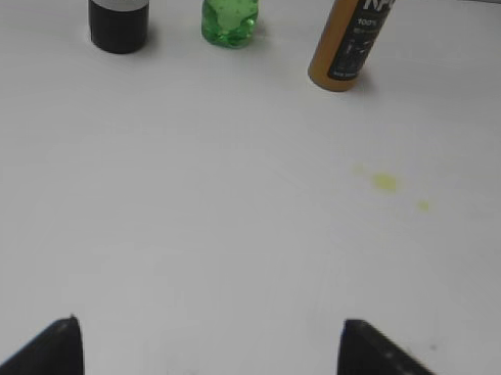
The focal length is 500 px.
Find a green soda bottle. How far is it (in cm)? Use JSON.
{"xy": [230, 13], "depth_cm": 49.6}
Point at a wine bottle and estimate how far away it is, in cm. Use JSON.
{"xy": [119, 15], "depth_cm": 47.0}
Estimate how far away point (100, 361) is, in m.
0.319
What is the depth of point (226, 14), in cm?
49.7
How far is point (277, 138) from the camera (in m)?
0.453
